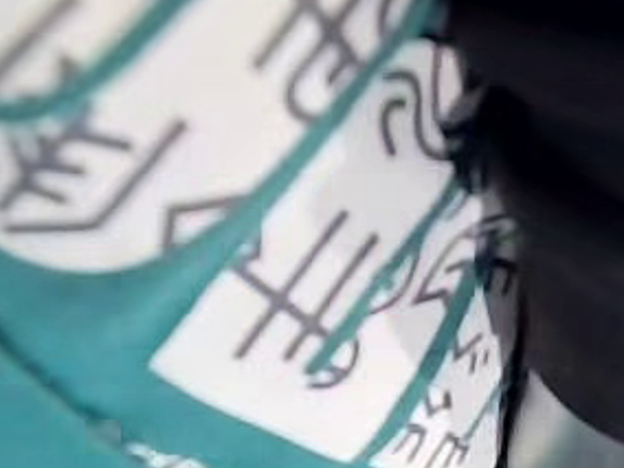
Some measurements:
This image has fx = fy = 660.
Not the pixel distance, the real one: how far is point column 403, row 385 from point column 484, row 416 (mm)? Use a full sentence.
The straight-line distance between point column 403, row 385 and point column 484, row 416 is 15 mm.
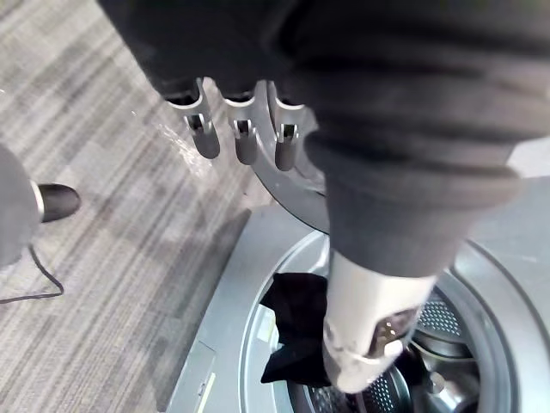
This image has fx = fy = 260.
Not the pixel distance, the real one: how far is point column 286, row 154 from point column 192, row 282 (mm)? Use a full sentence.
The straight-line distance between point column 286, row 154 and point column 192, row 282 is 515 mm.
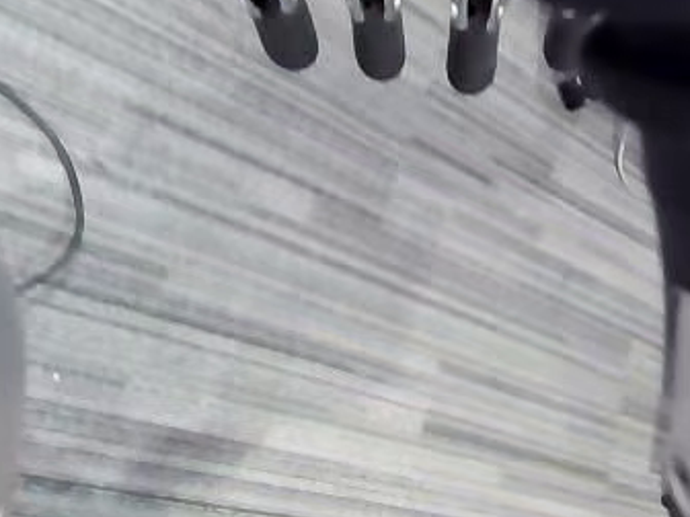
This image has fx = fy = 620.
Not the pixel distance, the real one: how far is point column 335, row 333 from point column 358, row 468 (mm)? Use a full sentence.
The straight-line distance between point column 335, row 333 and point column 358, row 468 is 141 mm.
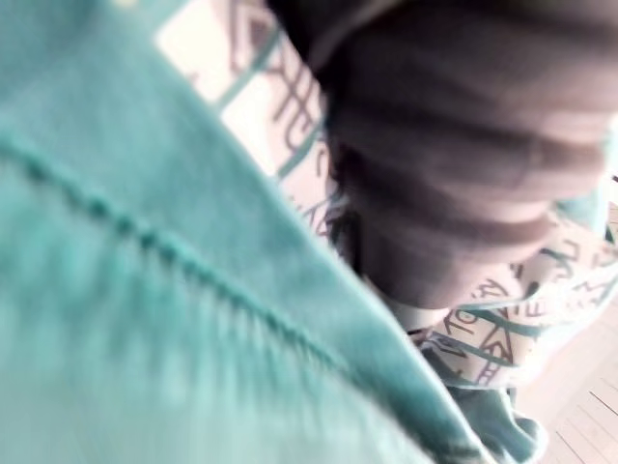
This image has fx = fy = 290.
Not the pixel distance, the real one: how far is point column 96, row 176 from point column 566, row 171 (mm)? Use a full sentence.
The straight-line distance between point column 96, row 176 and point column 566, row 171 is 73 mm.
